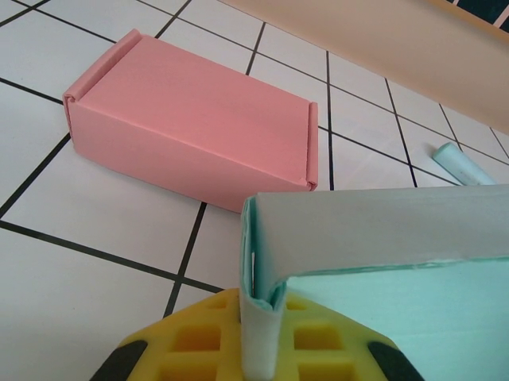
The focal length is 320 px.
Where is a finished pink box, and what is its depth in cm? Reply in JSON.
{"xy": [172, 119], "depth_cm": 19.0}
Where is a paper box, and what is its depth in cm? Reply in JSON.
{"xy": [410, 262], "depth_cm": 5.8}
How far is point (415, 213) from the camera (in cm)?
7.7
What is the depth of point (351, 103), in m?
0.384
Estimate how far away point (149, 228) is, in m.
0.189
